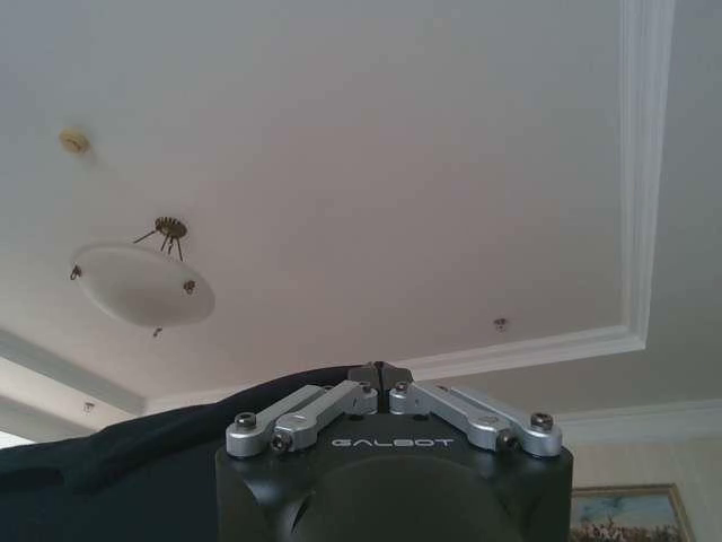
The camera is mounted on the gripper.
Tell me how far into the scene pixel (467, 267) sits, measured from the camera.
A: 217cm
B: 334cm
A
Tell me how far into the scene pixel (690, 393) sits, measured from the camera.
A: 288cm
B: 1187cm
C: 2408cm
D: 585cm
A
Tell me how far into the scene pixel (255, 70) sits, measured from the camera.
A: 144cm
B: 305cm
A
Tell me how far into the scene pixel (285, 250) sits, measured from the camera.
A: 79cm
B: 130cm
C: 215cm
C
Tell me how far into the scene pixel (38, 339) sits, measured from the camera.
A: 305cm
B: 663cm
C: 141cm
A
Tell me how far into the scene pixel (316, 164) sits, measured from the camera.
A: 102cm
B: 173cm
B
